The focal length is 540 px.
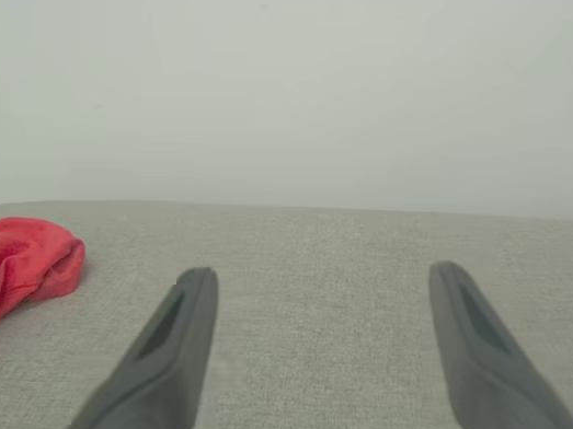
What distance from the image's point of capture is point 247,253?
16.39 inches

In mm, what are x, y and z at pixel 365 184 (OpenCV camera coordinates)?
(101, -39, 684)

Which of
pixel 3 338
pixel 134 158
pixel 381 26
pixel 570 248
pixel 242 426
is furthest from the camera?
pixel 134 158

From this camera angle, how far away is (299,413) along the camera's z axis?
10.32 inches

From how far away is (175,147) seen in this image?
708 millimetres

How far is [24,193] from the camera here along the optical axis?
77.5 cm

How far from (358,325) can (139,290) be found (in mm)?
151

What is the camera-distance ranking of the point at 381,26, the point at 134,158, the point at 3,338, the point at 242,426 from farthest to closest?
the point at 134,158 → the point at 381,26 → the point at 3,338 → the point at 242,426

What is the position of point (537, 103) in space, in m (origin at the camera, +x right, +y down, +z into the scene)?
(0.294, -0.132, 0.606)

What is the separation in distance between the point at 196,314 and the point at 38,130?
2.343 feet

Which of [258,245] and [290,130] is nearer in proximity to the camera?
[258,245]

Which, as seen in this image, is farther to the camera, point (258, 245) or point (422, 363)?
point (258, 245)

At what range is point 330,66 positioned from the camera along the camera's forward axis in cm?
63.0

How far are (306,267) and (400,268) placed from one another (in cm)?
6.9

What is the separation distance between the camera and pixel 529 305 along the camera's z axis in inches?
13.07

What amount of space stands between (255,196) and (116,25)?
0.842 ft

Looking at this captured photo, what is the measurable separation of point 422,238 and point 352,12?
0.299 m

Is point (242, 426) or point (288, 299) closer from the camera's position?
point (242, 426)

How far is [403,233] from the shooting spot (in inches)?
17.50

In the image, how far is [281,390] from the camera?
27.7cm

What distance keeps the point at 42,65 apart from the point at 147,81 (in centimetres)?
13.1

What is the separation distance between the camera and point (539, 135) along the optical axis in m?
0.620

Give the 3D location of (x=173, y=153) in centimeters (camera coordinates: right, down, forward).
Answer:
(-14.4, -7.7, 71.2)
